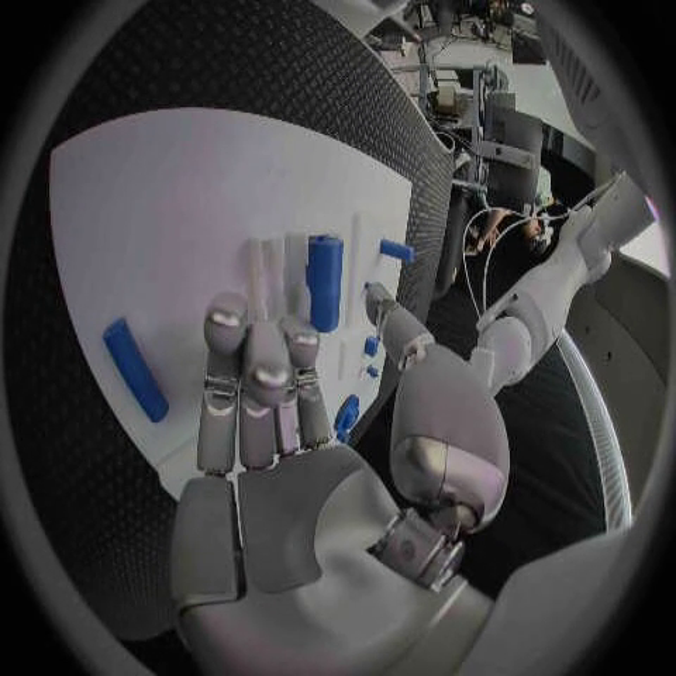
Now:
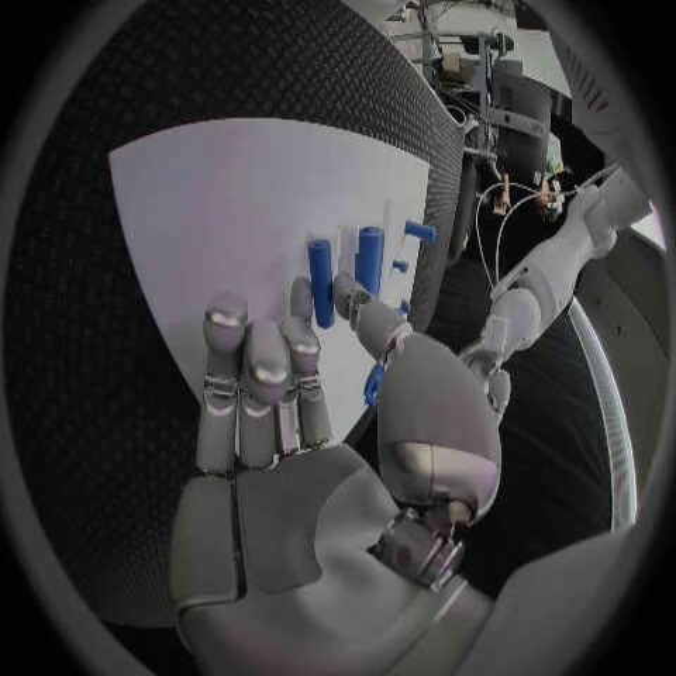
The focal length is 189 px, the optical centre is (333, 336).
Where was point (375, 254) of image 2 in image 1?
[331, 267]
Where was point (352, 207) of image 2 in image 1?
[310, 214]
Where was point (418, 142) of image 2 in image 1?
[403, 162]
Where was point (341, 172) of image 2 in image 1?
[296, 173]
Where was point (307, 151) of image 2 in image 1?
[252, 145]
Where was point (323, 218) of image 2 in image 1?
[269, 223]
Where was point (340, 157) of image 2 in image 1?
[295, 155]
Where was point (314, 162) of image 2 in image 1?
[261, 158]
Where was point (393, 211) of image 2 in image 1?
[364, 225]
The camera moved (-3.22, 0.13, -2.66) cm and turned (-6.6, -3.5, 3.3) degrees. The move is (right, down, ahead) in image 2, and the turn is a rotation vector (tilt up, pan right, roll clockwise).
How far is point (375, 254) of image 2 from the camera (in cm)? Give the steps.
In image 1: (331, 267)
Lens distortion: too large to triangulate
Depth by eye ≈ 15.4 cm
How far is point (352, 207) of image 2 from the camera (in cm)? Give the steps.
In image 1: (310, 214)
Lens distortion: too large to triangulate
Depth by eye ≈ 15.6 cm
